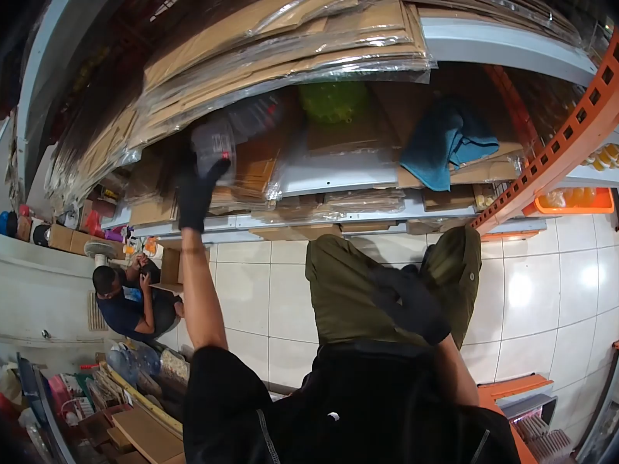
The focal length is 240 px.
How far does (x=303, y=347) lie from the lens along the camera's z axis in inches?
43.42

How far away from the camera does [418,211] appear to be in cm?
67.0

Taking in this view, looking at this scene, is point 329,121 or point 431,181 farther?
point 329,121

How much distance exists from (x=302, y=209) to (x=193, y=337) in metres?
0.516

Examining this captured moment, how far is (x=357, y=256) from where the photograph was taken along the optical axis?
72.9 centimetres

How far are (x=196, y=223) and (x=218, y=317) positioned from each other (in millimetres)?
177

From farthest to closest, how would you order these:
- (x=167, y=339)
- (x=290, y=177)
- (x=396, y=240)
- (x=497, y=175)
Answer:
(x=167, y=339)
(x=396, y=240)
(x=290, y=177)
(x=497, y=175)

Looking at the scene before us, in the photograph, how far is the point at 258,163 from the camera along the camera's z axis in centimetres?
52.8

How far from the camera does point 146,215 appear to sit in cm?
70.7

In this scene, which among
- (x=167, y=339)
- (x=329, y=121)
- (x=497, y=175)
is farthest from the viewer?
(x=167, y=339)

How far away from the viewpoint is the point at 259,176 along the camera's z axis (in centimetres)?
53.4

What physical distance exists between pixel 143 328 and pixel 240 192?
142.7cm

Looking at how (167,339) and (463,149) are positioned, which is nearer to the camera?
(463,149)

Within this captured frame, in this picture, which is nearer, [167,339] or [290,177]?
[290,177]

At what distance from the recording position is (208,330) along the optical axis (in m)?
0.373

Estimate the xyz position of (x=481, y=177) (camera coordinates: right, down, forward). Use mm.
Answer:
(334, -109, 365)

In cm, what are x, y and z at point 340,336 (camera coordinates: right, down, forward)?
(7.1, 24.8, 52.4)

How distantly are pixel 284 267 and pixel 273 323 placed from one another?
30.9 cm

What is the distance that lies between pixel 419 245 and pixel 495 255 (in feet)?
1.312

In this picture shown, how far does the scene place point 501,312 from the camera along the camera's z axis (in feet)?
2.607

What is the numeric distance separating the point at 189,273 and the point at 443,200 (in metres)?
0.633

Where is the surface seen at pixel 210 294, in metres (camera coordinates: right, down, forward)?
(-0.178, 0.110, 0.389)

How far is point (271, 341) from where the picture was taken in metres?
1.180
